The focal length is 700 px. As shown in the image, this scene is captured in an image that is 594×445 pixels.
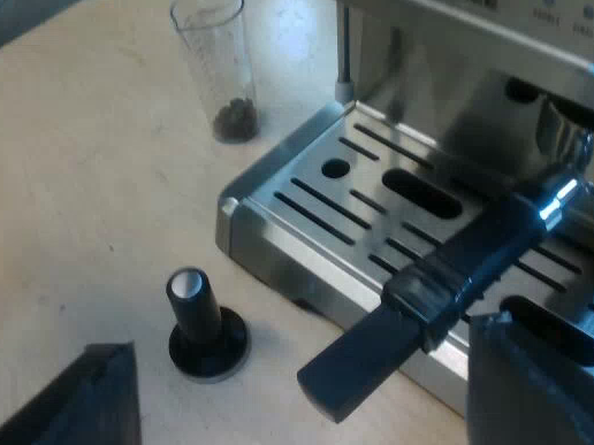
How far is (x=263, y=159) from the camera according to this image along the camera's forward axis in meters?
0.474

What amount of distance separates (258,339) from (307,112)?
21.6 centimetres

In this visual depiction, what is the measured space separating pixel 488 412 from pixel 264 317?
1.154 ft

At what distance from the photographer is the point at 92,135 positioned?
1.937 feet

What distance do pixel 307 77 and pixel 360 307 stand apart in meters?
0.273

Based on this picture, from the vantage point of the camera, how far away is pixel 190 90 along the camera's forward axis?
61.4cm

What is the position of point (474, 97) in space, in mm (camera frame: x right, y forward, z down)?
(104, 412, -73)

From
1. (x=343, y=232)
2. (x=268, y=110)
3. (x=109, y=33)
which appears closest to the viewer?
(x=343, y=232)

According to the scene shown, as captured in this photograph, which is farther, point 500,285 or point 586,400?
point 500,285

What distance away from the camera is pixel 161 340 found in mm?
453

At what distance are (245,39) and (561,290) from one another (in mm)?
277

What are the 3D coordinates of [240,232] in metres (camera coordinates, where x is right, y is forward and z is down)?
(-0.036, 0.448, 0.007)

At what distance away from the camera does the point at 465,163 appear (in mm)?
447

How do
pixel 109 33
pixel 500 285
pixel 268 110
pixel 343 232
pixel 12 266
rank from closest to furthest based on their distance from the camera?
1. pixel 500 285
2. pixel 343 232
3. pixel 12 266
4. pixel 268 110
5. pixel 109 33

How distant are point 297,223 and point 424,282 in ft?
0.561

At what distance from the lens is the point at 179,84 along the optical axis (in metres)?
0.622

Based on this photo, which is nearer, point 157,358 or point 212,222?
point 157,358

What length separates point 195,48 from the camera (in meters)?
0.492

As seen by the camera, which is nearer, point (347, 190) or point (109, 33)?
point (347, 190)

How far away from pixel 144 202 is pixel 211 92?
0.098m

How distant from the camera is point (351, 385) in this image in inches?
9.79

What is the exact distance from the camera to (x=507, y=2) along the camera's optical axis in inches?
8.66

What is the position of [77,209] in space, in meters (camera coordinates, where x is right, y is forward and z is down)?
(-0.167, 0.536, -0.010)
